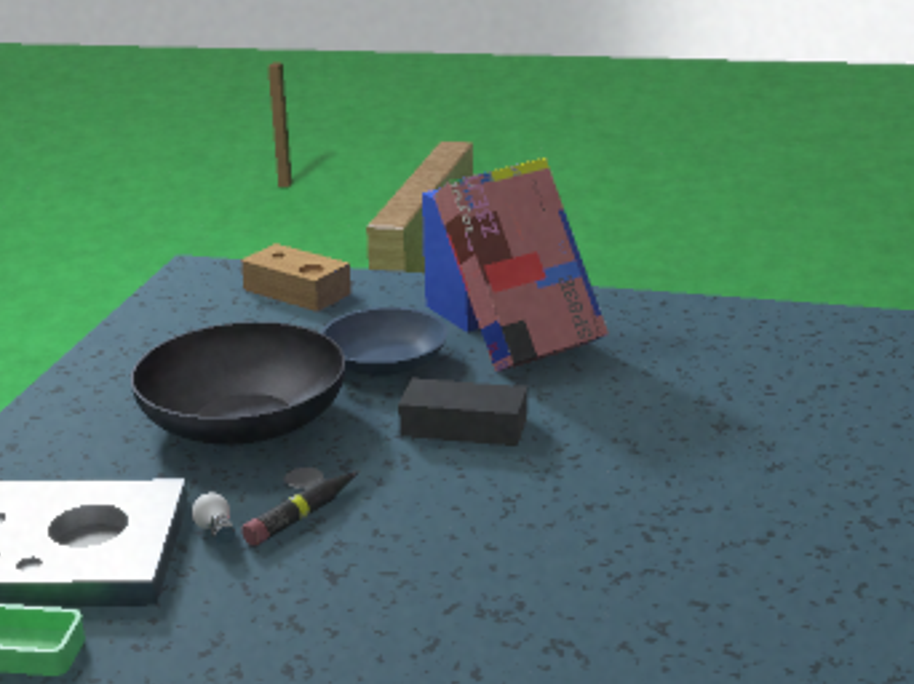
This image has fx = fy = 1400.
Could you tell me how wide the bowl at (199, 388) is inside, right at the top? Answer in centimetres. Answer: 14.7 centimetres
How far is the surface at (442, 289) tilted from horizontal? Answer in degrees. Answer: 90°
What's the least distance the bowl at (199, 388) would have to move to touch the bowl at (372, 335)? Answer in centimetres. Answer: 1.1 centimetres
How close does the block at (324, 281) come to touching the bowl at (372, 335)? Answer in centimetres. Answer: 6.3 centimetres
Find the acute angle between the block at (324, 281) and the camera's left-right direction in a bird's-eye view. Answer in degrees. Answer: 36°
